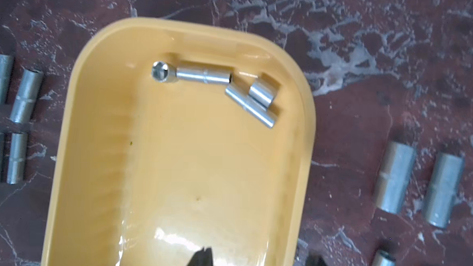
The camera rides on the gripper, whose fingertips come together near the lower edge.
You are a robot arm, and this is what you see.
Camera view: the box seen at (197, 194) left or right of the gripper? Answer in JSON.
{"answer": "left"}

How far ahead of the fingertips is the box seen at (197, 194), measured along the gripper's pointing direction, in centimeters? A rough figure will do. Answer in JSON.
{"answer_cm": 11}

